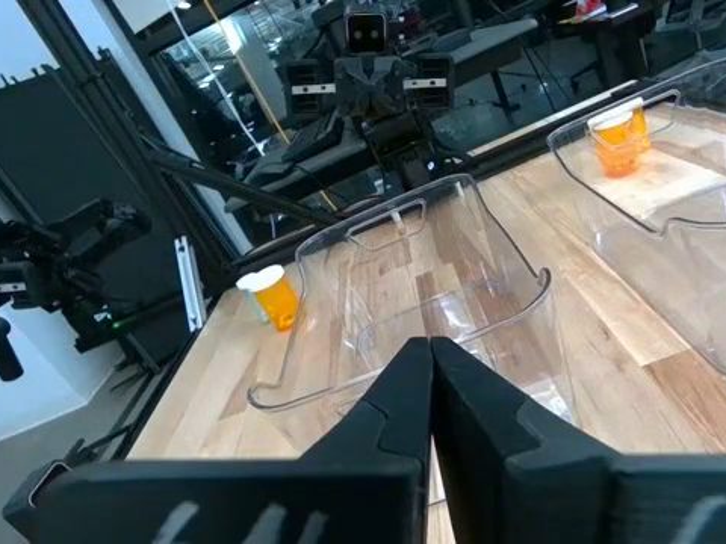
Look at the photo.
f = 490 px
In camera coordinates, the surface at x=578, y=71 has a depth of 309.4 cm.
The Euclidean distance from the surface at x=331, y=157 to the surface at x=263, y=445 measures 80.2 cm.
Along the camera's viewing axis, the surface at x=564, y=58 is 307.6 cm out.
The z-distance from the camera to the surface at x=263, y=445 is 40.3 cm.
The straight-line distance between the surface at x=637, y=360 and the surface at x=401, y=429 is 28.2 cm.
